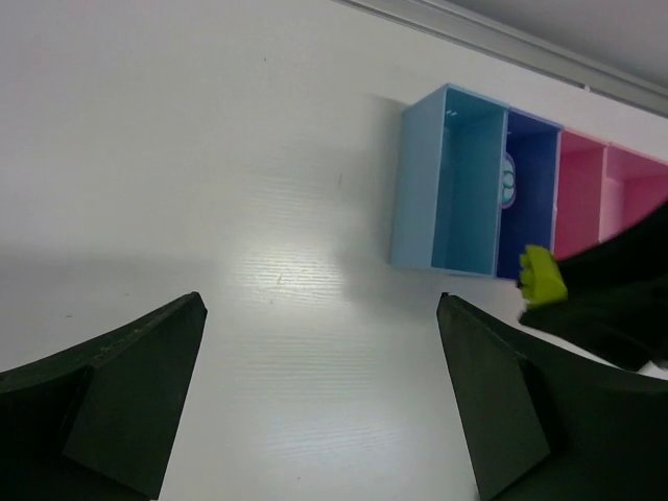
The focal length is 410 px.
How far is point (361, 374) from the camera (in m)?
0.403
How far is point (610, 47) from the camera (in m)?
0.549
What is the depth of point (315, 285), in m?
0.386
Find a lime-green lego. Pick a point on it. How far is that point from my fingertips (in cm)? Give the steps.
Where the fingertips would meet: pixel (319, 301), depth ≈ 14.9 cm
Lime-green lego: pixel (541, 284), depth ≈ 27.1 cm
Forward = object depth - fingertip depth = 27.1 - 14.9 = 12.2 cm
Right of the fingertips ≈ 14.2 cm
Down from the fingertips ≈ 0.4 cm
Straight-line distance = √(forward² + right² + down²) = √(12.2² + 14.2² + 0.4²) = 18.7 cm
